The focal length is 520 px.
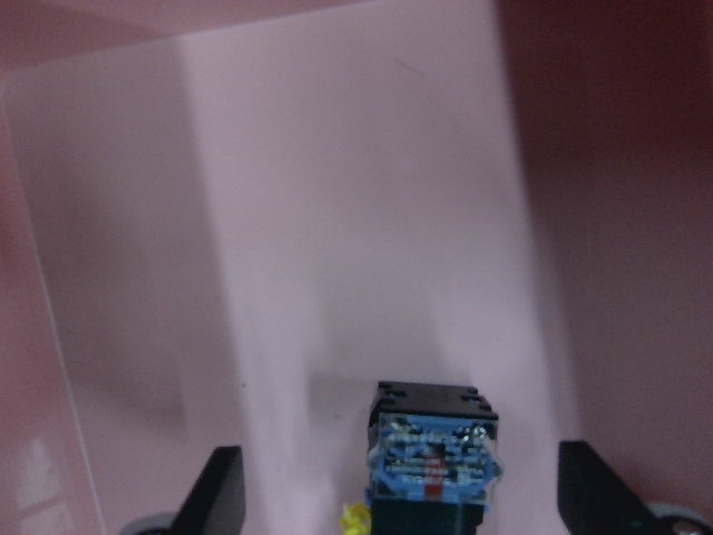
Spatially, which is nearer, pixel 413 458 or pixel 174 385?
pixel 413 458

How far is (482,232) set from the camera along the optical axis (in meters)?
0.16

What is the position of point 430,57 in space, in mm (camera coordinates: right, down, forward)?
(22, -65, 158)

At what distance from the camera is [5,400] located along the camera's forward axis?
0.562 ft

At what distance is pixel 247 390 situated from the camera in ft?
0.56

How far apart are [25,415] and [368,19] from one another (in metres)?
0.17

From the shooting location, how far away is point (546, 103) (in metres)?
0.16

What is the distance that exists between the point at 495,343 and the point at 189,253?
0.10 m

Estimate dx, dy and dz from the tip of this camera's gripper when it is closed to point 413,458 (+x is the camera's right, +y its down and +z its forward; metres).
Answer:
(0.003, -0.007, -0.021)

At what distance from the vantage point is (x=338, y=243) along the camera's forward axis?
0.542 feet

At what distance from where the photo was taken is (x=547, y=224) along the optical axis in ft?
0.54

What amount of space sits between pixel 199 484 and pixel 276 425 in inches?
1.94

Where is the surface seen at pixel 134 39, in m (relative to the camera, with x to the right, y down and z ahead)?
(-0.068, -0.070, 0.157)

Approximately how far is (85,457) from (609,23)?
0.22 metres

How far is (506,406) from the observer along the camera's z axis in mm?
170

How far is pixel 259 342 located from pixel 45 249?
7.5cm

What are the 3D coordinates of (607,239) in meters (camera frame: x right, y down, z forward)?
(0.079, -0.010, 0.164)

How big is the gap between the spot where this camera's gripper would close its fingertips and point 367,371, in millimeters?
27

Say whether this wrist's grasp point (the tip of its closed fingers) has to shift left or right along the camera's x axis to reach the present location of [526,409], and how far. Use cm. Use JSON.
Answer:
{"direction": "right", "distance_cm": 4.3}

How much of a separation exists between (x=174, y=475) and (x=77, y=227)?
0.288 ft

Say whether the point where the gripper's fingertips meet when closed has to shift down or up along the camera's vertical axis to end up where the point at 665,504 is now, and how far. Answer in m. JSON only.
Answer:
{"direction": "down", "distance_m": 0.021}

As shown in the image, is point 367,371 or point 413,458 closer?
point 413,458

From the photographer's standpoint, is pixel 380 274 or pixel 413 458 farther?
pixel 380 274

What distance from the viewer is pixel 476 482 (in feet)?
0.46

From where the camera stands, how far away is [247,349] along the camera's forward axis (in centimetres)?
16.9
